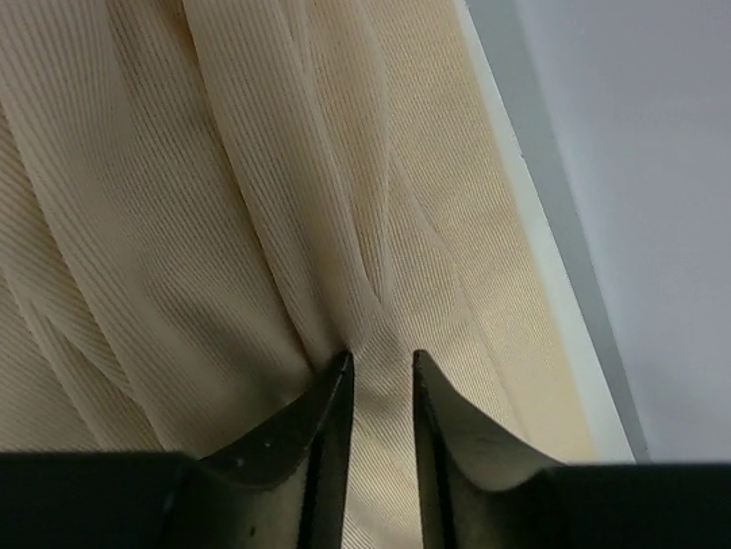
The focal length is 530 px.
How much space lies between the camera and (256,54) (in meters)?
0.108

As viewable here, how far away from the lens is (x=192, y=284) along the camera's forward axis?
0.379ft

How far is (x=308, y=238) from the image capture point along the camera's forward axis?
0.128m

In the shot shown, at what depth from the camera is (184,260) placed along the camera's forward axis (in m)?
0.114

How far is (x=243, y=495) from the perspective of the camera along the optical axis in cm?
4.3

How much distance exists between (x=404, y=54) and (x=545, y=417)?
0.188 metres

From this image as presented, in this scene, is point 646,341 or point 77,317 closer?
point 77,317

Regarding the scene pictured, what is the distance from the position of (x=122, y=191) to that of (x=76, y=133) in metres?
0.014

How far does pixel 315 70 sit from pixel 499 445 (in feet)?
0.296

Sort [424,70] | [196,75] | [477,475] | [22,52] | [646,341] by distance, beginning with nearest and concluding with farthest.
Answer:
[477,475] < [22,52] < [196,75] < [424,70] < [646,341]

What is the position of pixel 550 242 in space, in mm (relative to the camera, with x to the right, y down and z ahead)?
(72, -12, 205)

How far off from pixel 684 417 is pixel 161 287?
375 millimetres

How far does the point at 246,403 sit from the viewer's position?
13.1cm

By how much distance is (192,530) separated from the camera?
4.0cm

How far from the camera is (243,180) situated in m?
0.117

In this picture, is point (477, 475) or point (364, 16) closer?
point (477, 475)

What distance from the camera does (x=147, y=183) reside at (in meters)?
0.108

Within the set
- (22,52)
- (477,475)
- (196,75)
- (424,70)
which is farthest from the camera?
(424,70)

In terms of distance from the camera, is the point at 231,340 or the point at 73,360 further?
the point at 231,340

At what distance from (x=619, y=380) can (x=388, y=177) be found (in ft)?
0.936

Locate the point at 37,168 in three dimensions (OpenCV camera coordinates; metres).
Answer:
(-0.055, -0.018, 0.090)

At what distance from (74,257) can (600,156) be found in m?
0.188

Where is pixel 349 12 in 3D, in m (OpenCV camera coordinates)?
(-0.004, -0.059, 0.121)
